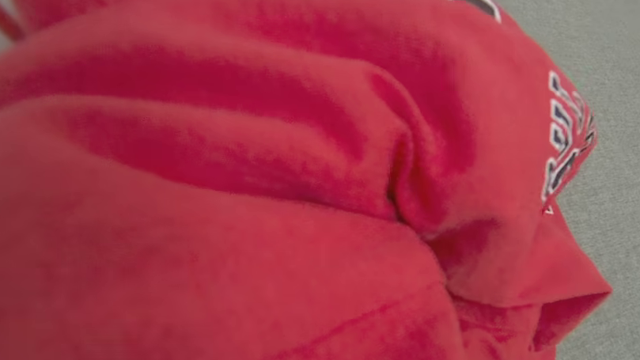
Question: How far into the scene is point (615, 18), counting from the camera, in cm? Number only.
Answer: 22.1

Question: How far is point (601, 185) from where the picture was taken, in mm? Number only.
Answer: 162

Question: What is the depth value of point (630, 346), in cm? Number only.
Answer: 13.6

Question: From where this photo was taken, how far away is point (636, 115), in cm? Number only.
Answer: 18.4

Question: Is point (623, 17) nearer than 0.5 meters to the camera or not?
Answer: Yes.

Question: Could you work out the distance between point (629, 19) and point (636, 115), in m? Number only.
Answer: 0.083

